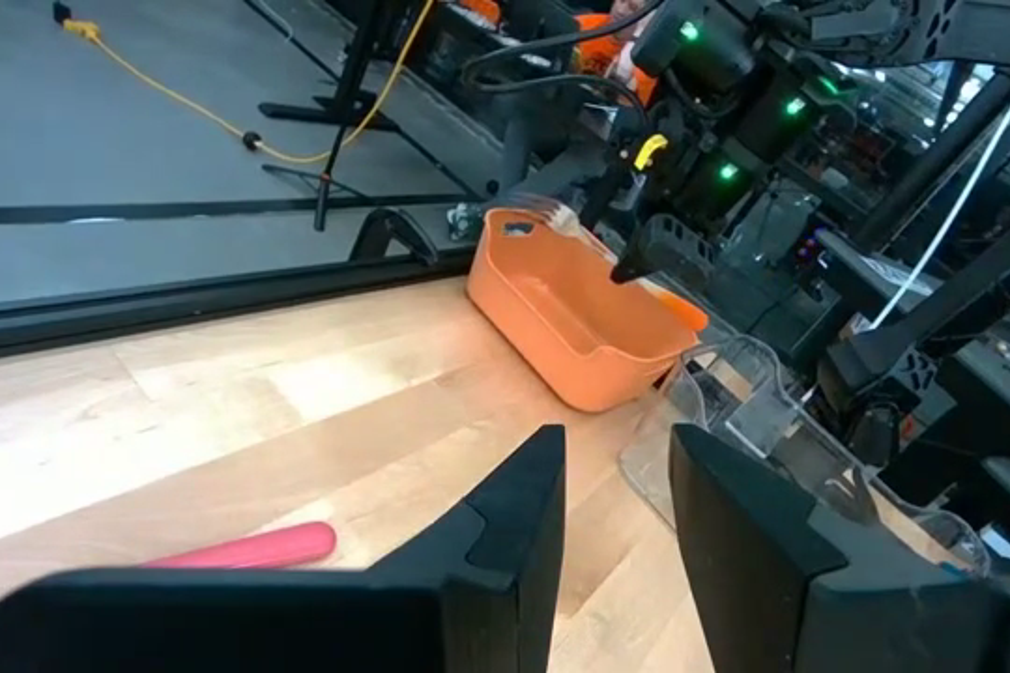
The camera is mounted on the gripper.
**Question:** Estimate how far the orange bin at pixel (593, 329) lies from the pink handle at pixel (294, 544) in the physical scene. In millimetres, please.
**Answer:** 390

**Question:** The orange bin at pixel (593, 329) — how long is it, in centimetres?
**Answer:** 21.1

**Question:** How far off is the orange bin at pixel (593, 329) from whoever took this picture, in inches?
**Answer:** 24.9

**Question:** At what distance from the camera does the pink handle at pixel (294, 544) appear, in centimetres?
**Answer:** 29.9

